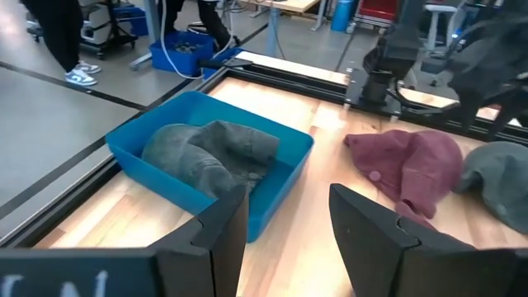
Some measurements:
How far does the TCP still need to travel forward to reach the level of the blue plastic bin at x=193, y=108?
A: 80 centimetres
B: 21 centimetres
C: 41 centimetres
C
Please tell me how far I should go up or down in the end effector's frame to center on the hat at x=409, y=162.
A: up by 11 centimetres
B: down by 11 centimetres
B
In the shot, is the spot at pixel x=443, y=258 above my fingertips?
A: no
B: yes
A
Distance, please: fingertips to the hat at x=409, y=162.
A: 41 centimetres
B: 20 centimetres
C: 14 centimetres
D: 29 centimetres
A
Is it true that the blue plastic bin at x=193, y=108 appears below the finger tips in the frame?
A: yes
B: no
B
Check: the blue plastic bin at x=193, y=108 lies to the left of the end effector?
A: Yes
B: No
A
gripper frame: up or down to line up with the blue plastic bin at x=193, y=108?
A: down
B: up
A
